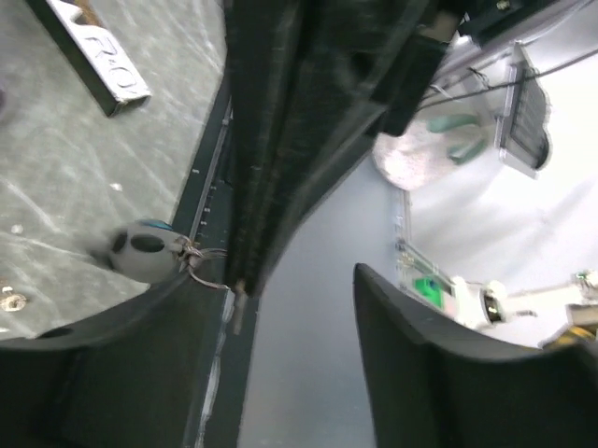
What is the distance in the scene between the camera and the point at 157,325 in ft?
0.304

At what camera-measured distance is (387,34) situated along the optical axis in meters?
0.075

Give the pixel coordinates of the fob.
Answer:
[140,250]

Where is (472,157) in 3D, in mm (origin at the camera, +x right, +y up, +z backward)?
(443, 176, -923)

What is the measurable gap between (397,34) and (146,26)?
547mm

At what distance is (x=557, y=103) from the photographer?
0.880m

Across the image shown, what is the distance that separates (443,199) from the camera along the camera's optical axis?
4.145ft

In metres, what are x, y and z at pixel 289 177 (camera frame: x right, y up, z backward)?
(-0.002, 0.013, -0.099)

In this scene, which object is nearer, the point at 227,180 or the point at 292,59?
the point at 292,59

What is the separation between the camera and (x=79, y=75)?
40.9 cm

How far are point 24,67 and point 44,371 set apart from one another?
446 mm

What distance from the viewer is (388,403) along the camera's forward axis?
0.094 metres

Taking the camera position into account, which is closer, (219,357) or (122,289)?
(122,289)

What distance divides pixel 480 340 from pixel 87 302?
1.231 ft

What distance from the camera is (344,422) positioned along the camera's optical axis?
22.41 inches

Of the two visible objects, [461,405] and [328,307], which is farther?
[328,307]

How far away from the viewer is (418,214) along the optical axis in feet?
4.384

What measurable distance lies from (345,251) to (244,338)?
29.7 cm
